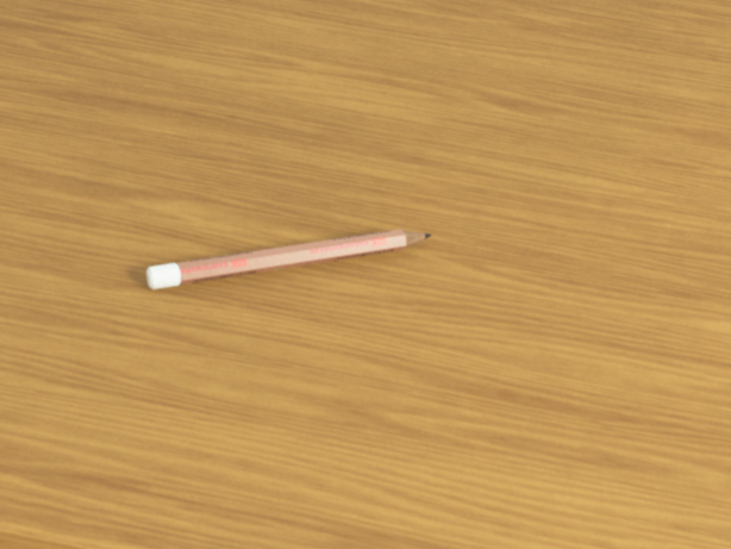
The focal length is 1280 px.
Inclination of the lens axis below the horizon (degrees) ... 37°
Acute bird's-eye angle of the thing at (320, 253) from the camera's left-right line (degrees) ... 21°
